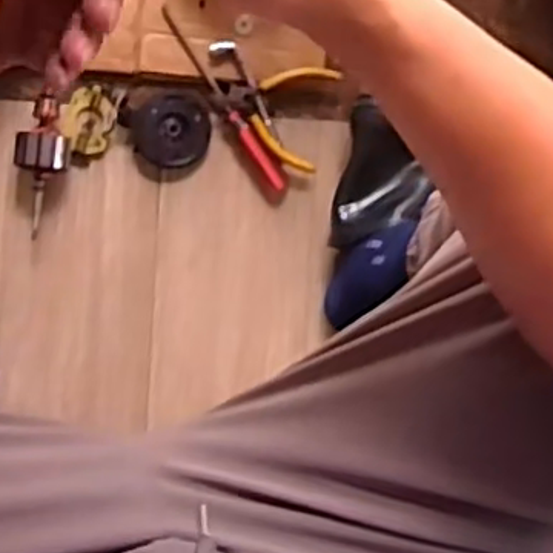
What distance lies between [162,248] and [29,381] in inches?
6.71

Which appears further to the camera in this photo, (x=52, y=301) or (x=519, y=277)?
(x=52, y=301)

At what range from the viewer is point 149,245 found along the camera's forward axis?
85.0 centimetres

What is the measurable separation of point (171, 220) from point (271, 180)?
10.0 cm

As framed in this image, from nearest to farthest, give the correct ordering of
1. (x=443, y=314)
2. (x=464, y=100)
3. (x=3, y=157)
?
(x=464, y=100)
(x=443, y=314)
(x=3, y=157)

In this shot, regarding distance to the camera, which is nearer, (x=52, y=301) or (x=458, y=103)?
(x=458, y=103)

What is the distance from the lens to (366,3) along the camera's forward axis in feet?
1.168

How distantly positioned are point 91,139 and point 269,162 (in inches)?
6.47

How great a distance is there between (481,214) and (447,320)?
0.353ft

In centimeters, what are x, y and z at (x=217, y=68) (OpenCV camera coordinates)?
(-5.4, -19.1, 83.4)

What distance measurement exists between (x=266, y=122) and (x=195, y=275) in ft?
0.512

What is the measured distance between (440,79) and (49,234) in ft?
1.775

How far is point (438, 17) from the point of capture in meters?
0.367

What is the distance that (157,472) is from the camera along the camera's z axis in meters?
0.490

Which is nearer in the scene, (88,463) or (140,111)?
(88,463)

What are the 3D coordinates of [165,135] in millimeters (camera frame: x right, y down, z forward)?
(-100, -126, 819)

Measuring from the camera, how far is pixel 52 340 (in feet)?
2.752

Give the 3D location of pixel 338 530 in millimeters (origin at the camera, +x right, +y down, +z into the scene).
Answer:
(32, 132, 494)

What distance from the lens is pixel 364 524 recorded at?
49.3cm

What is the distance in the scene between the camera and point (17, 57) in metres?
0.387

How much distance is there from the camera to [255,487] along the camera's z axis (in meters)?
0.489

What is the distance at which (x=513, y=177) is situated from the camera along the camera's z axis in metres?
0.367

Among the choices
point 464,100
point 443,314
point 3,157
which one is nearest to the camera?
point 464,100
